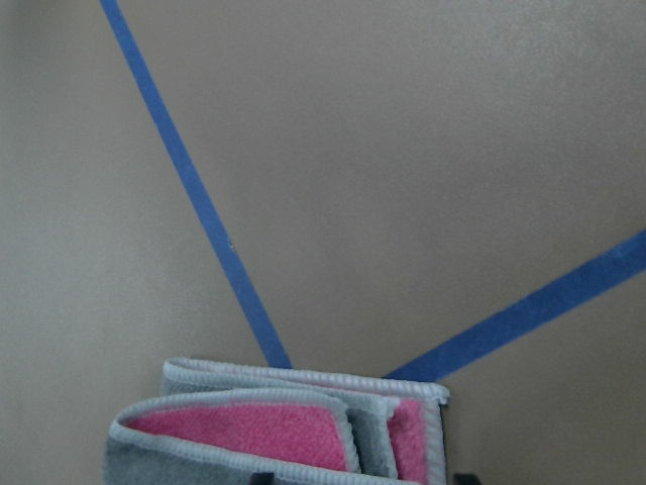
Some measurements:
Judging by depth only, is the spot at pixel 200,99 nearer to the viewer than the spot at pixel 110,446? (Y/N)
N
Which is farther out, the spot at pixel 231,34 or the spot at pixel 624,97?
spot at pixel 231,34
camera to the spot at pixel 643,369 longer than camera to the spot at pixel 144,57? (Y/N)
N
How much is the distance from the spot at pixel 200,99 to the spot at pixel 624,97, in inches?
6.9
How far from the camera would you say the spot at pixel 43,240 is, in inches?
10.8
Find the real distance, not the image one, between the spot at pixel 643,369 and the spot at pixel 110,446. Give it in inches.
7.4
